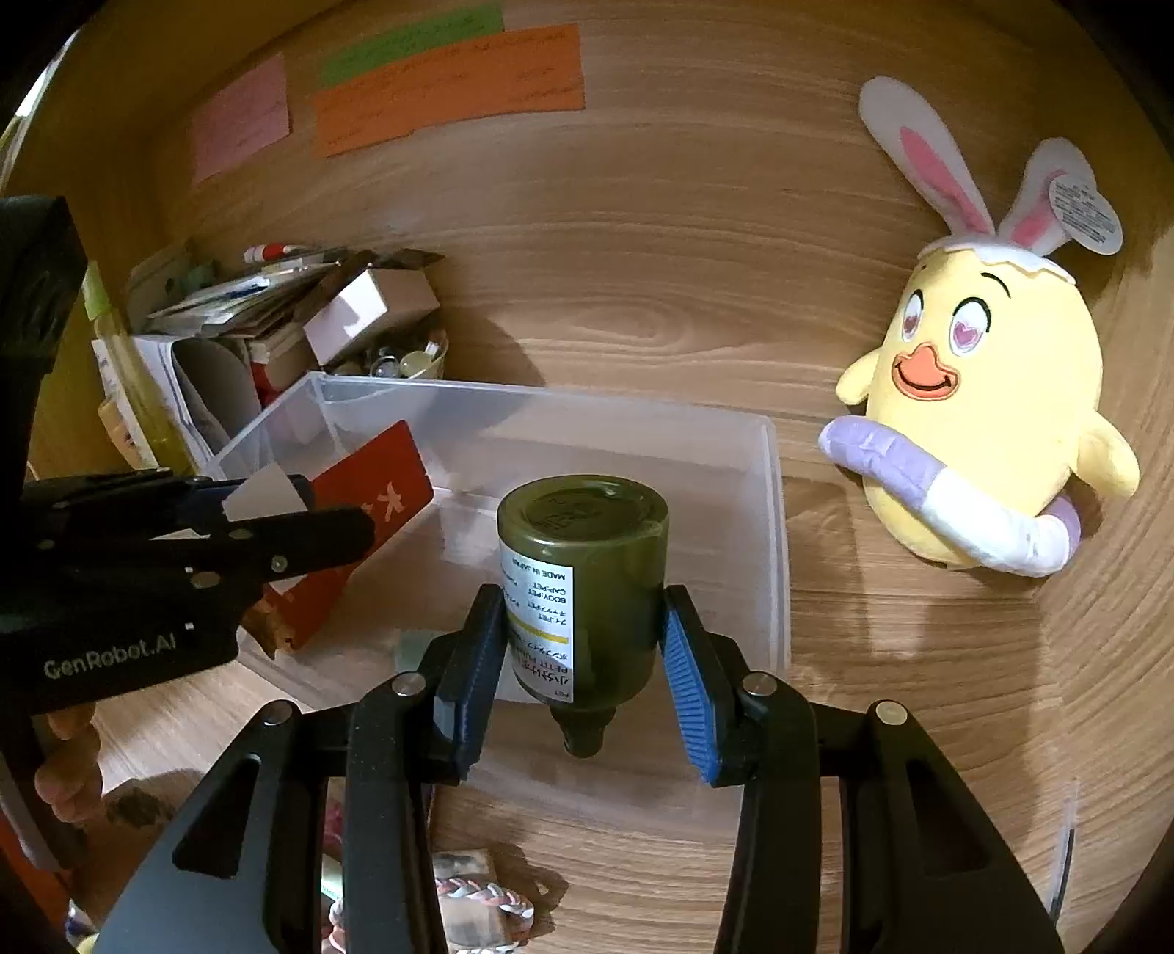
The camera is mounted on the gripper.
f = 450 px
the green bottle at pixel <585, 541> width, estimated ... 4 cm.
the green bottle at pixel <585, 541> z distance from camera ... 9 cm.
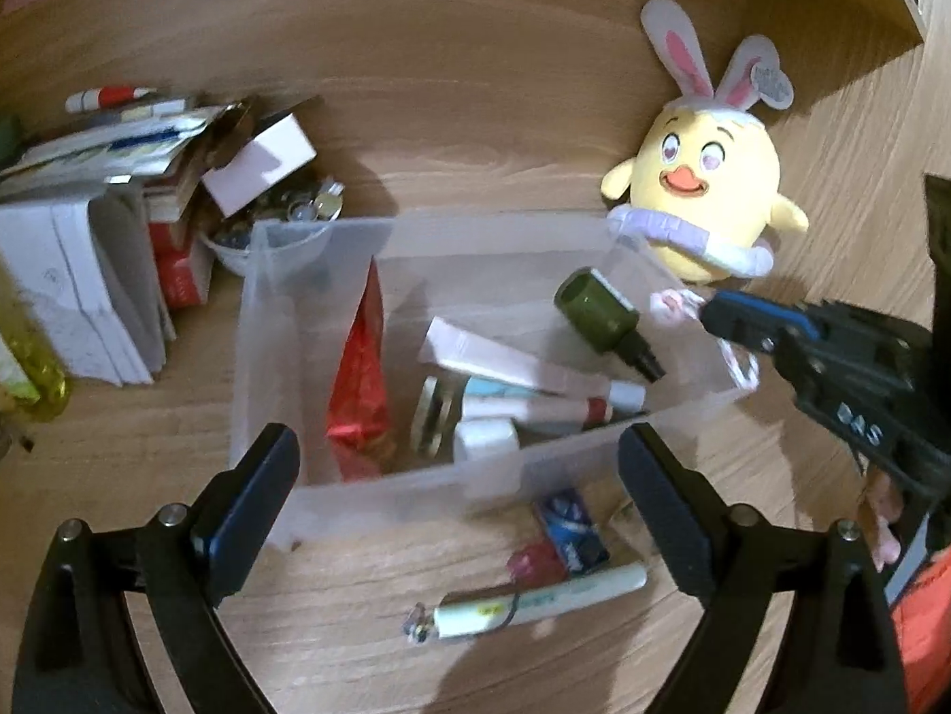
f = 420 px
the dark green bottle at pixel <593, 307> width, estimated ... 4 cm.
the dark green bottle at pixel <593, 307> z distance from camera ... 27 cm.
